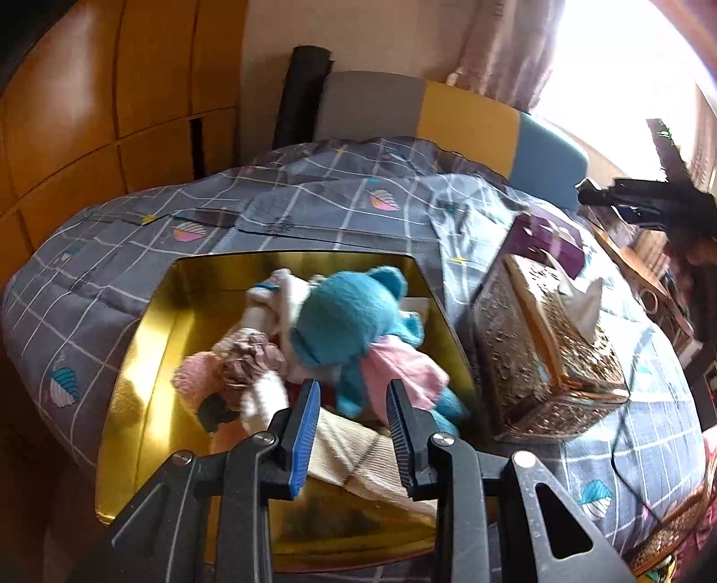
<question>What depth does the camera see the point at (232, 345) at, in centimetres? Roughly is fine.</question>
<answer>approx. 17 cm</answer>
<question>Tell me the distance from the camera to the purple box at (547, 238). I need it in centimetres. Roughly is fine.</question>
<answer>approx. 25 cm</answer>
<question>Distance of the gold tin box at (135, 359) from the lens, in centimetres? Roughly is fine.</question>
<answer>approx. 18 cm</answer>
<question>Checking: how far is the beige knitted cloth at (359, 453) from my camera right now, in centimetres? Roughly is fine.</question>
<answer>approx. 16 cm</answer>
